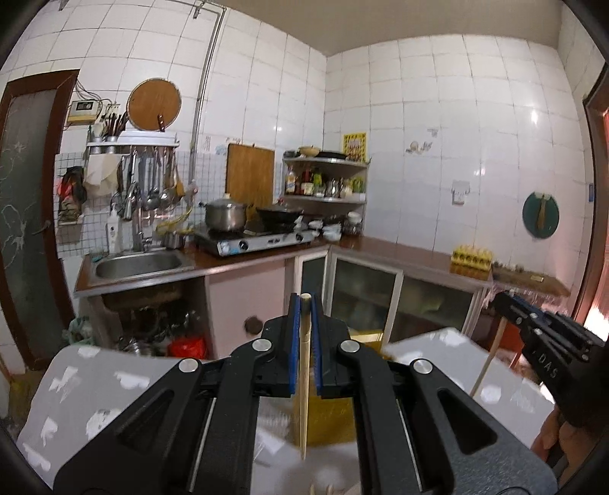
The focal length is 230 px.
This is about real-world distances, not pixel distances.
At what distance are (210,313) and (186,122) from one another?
47.19 inches

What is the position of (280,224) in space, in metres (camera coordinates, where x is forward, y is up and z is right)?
(1.551, 0.119, -0.159)

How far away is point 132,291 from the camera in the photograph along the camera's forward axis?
31.69 inches

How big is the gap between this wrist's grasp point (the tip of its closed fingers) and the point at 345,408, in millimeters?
212

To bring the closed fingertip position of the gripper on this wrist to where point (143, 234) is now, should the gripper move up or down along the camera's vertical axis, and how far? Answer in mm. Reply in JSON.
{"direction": "up", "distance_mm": 84}

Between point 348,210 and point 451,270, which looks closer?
point 451,270

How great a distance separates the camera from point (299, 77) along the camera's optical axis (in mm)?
1866

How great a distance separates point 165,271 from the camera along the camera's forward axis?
86.9 centimetres

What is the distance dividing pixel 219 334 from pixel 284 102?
188.4 centimetres

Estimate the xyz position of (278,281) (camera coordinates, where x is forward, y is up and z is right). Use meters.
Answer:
(1.431, -0.240, -0.159)

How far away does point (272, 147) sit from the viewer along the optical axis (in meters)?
1.83

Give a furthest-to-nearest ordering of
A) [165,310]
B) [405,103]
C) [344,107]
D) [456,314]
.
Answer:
[344,107], [405,103], [165,310], [456,314]

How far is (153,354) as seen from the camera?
40.15 inches

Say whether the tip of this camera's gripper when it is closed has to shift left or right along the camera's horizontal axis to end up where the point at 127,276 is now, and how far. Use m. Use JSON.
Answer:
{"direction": "left", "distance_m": 0.747}

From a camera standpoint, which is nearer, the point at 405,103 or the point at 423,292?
the point at 423,292

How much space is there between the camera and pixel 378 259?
1.41 m

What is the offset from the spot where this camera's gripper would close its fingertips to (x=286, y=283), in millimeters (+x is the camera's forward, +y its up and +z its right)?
(1352, -221, -116)

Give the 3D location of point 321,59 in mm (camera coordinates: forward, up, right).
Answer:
(2011, 2008, 187)

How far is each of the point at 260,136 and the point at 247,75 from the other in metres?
0.54

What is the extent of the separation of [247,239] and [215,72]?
4.148 feet

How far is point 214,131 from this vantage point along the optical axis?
143.0cm

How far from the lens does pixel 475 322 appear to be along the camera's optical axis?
99.5cm

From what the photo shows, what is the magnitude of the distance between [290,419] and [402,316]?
1.25 metres

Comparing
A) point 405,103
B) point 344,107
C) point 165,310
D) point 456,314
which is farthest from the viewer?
point 344,107

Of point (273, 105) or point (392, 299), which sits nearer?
point (392, 299)

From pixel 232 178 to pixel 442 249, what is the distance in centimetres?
168.3

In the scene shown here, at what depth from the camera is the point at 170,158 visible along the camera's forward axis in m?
1.21
